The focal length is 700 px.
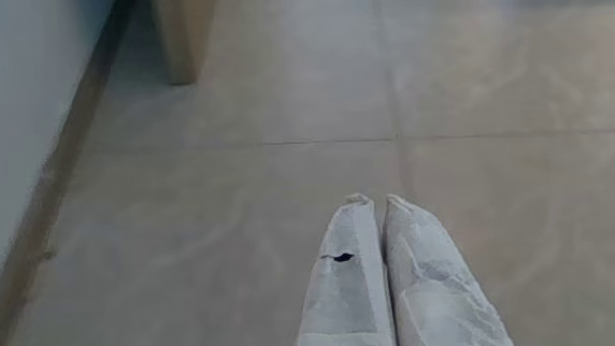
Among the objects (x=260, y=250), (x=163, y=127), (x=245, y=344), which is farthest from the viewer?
(x=163, y=127)

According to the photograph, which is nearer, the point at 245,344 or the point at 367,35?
the point at 245,344

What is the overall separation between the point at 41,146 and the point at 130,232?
212 millimetres

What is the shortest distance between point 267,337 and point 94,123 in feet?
2.14

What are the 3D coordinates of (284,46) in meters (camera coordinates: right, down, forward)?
(-0.051, -0.276, 1.611)

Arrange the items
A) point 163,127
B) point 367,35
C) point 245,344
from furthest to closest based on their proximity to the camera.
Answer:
1. point 367,35
2. point 163,127
3. point 245,344

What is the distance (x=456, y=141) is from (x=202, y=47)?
23.53 inches

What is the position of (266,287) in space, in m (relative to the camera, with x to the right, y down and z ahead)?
(-0.062, 0.172, 1.038)

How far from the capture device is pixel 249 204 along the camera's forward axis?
46.76 inches

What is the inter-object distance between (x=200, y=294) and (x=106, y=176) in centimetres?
35.3

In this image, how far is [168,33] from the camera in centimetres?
141.7

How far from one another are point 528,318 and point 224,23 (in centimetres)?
104.9

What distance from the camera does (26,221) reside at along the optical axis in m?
1.08

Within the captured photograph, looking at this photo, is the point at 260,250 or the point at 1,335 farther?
the point at 260,250

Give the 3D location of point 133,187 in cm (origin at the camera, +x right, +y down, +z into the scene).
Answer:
(-30.2, 2.8, 123.6)

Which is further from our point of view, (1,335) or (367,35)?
(367,35)

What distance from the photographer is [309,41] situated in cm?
162.4

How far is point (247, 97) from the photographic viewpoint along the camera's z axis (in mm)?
1449

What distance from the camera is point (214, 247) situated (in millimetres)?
1110

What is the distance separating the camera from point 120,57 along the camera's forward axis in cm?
159.4

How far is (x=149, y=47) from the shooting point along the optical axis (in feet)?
5.33

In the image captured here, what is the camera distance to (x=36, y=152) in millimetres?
1153

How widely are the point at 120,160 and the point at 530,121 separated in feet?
2.52
